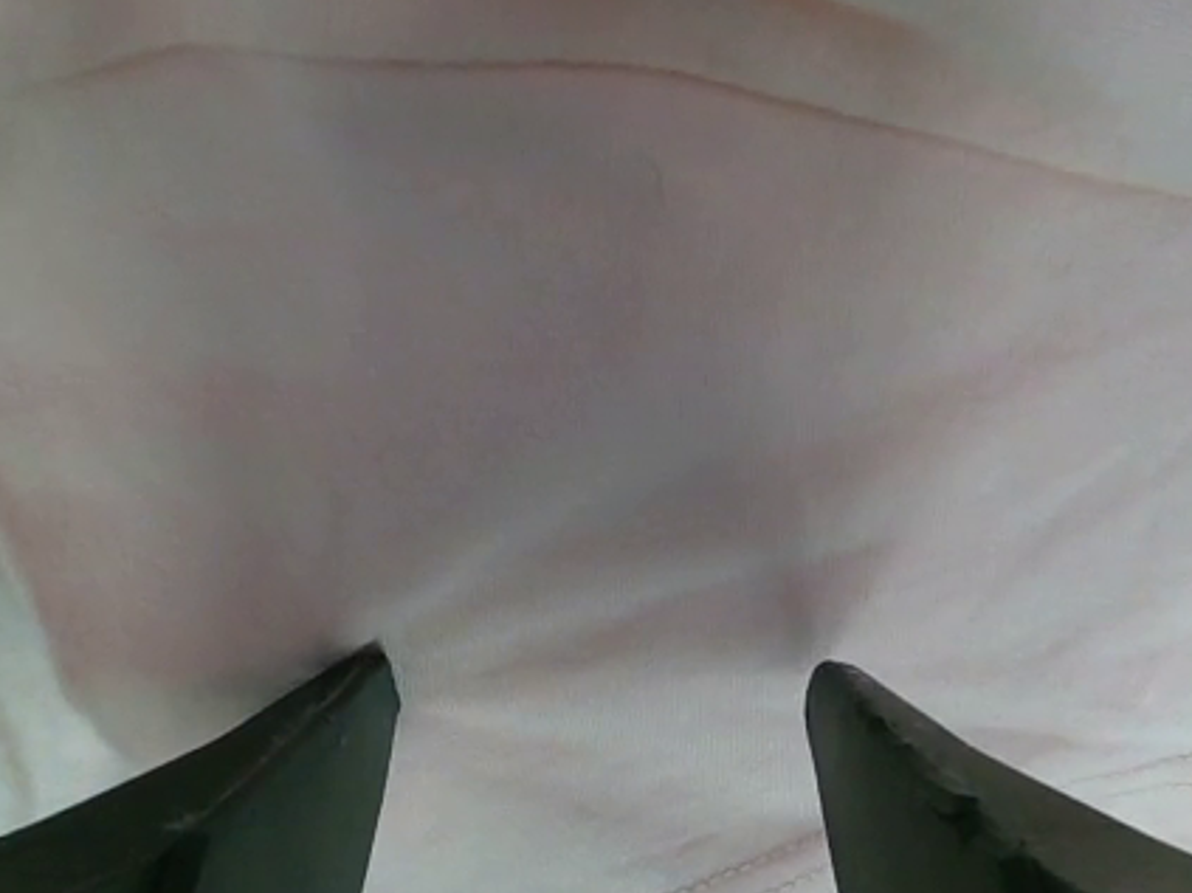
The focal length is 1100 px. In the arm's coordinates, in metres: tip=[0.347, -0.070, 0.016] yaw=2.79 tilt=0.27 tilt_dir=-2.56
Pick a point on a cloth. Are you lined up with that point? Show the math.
Cloth: at (624, 285)
Going straight down, the gripper lands at: (589, 667)
Gap right in the picture ≈ 0.002 m
Gap up in the picture ≈ 0.057 m
Picture right, in the arm's axes = (cos(yaw), sin(yaw)) = (cos(2.79), sin(2.79)) = (-0.939, 0.344)
Picture up, in the arm's axes = (-sin(yaw), cos(yaw)) = (-0.344, -0.939)
Move = gap right × picture right + gap up × picture up = 0.002 × (-0.939, 0.344) + 0.057 × (-0.344, -0.939) = (-0.021, -0.053) m
New position = tip + move = (0.347, -0.070) + (-0.021, -0.053) = (0.326, -0.123) m
Distance to move = √((-0.021)² + (-0.053)²) = 0.057 m
Lined up (within 0.02 m)? 0.057 ≥ 0.02, so no
